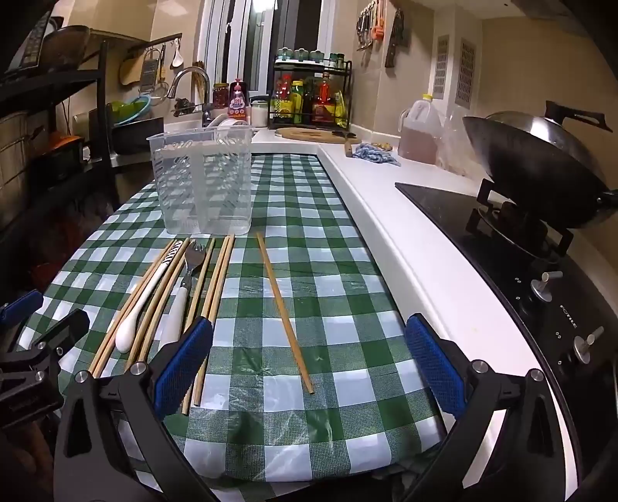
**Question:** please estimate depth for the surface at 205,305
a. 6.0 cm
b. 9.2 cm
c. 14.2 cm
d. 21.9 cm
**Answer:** d.

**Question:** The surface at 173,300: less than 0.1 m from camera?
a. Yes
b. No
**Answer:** b.

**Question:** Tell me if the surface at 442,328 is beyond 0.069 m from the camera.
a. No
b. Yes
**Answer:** b.

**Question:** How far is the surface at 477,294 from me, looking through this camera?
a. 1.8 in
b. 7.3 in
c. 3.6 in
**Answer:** b.

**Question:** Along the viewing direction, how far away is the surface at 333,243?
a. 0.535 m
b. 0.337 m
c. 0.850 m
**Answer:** b.

